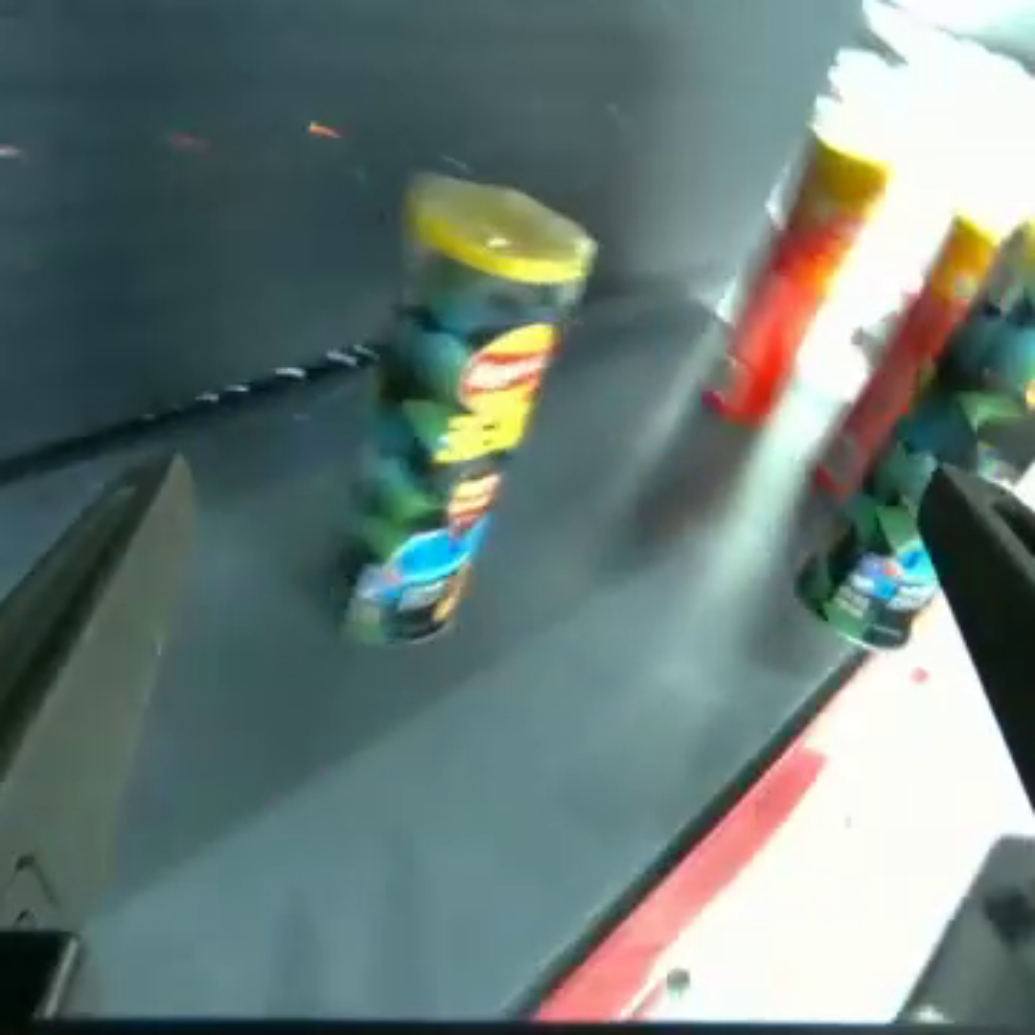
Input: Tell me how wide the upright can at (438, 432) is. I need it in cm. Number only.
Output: 6.5
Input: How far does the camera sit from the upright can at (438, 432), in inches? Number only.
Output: 14.7
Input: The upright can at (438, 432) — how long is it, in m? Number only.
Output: 0.206
